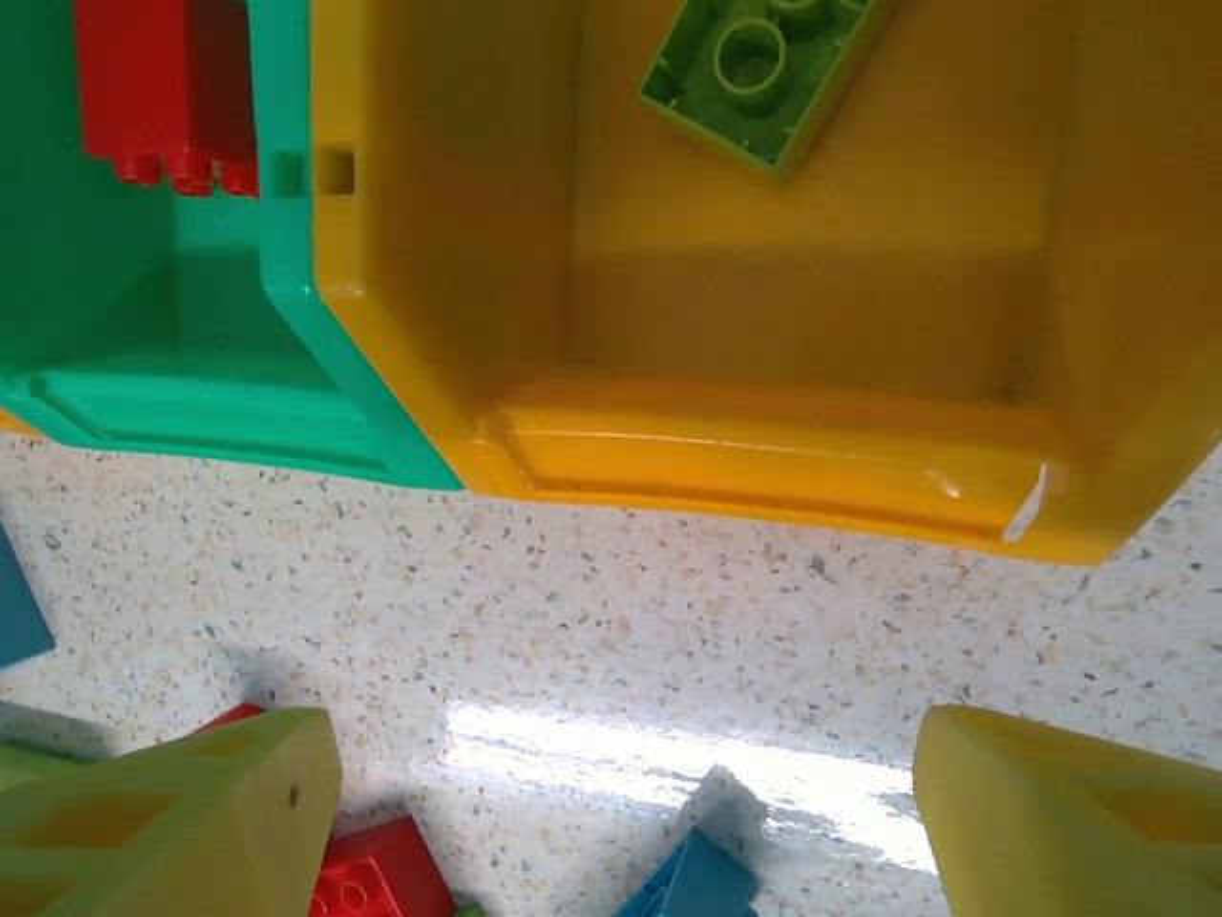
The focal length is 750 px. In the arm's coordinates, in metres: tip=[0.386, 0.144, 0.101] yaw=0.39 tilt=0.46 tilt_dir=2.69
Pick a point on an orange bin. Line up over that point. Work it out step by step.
Orange bin: at (951, 339)
Going straight down, the gripper lands at: (740, 567)
Offset right in the image ≈ 0.044 m
Offset up in the image ≈ 0.052 m
Image right, in the arm's axes = (cos(yaw), sin(yaw)) = (cos(0.39), sin(0.39)) = (0.925, 0.380)
Image up, in the arm's axes = (-sin(yaw), cos(yaw)) = (-0.380, 0.925)
Move = offset right · image right + offset up · image up = 0.044 · (0.925, 0.380) + 0.052 · (-0.380, 0.925) = (0.021, 0.065) m
Target = tip + move = (0.386, 0.144) + (0.021, 0.065) = (0.407, 0.209) m
Length of the move = √(0.021² + 0.065²) = 0.068 m
Already lined up (within 0.02 m)? 0.068 ≥ 0.02, so no
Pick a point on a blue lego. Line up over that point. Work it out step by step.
Blue lego: at (697, 879)
Going straight down, the gripper lands at: (740, 567)
Offset right in the image ≈ -0.007 m
Offset up in the image ≈ -0.075 m
Image right, in the arm's axes = (cos(yaw), sin(yaw)) = (cos(0.39), sin(0.39)) = (0.925, 0.380)
Image up, in the arm's axes = (-sin(yaw), cos(yaw)) = (-0.380, 0.925)
Move = offset right · image right + offset up · image up = -0.007 · (0.925, 0.380) + (-0.075) · (-0.380, 0.925) = (0.022, -0.072) m
Target = tip + move = (0.386, 0.144) + (0.022, -0.072) = (0.408, 0.072) m
Length of the move = √(0.022² + (-0.072)²) = 0.075 m
Already lined up (within 0.02 m)? 0.075 ≥ 0.02, so no
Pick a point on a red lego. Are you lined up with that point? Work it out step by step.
Red lego: at (167, 104)
Going straight down, the gripper lands at: (740, 567)
Offset right in the image ≈ -0.123 m
Offset up in the image ≈ 0.108 m
Image right, in the arm's axes = (cos(yaw), sin(yaw)) = (cos(0.39), sin(0.39)) = (0.925, 0.380)
Image up, in the arm's axes = (-sin(yaw), cos(yaw)) = (-0.380, 0.925)
Move = offset right · image right + offset up · image up = -0.123 · (0.925, 0.380) + 0.108 · (-0.380, 0.925) = (-0.155, 0.053) m
Target = tip + move = (0.386, 0.144) + (-0.155, 0.053) = (0.231, 0.197) m
Length of the move = √((-0.155)² + 0.053²) = 0.164 m
Lined up (within 0.02 m)? 0.164 ≥ 0.02, so no
